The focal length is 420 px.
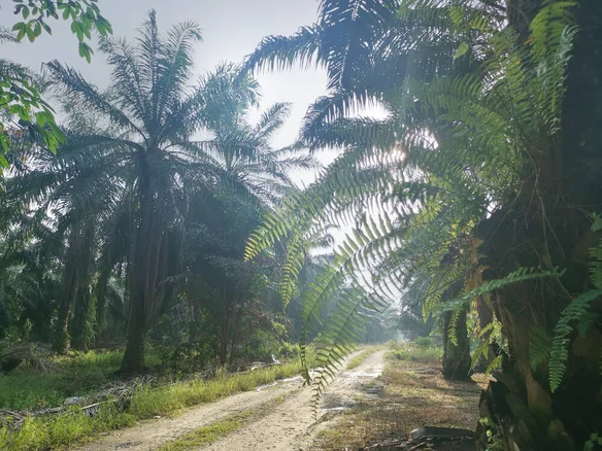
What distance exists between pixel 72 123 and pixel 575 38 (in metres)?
13.8

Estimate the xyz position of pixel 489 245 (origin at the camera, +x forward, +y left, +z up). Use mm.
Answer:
(2075, -931, -99)

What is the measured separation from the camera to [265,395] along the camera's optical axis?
27.3 feet

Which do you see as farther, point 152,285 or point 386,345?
point 386,345

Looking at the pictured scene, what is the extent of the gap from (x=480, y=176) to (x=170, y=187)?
9445mm

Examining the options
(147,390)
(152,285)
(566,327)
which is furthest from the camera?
(152,285)

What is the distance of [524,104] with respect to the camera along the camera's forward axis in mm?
1848

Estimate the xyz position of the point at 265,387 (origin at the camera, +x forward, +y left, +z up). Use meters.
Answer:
(9.84, 0.84, -3.82)

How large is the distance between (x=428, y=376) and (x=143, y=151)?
1106cm

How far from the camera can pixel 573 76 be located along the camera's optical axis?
2014 millimetres

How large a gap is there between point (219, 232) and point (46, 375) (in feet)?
20.0

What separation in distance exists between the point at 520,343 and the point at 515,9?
1.75m

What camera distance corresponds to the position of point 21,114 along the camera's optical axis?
283 centimetres

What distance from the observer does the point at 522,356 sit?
6.48ft

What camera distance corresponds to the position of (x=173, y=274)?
45.4 feet

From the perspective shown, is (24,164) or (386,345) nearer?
(24,164)

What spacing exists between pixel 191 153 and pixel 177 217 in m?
2.71

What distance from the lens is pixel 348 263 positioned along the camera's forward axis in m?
2.01

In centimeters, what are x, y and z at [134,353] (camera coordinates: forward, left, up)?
(1112, 444, -342)

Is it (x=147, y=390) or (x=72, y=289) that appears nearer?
(x=147, y=390)

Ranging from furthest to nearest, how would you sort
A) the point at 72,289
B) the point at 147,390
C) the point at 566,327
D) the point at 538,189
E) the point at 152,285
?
the point at 72,289, the point at 152,285, the point at 147,390, the point at 538,189, the point at 566,327

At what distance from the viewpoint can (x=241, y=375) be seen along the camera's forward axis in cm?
1058

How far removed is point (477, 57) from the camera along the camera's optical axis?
310 cm
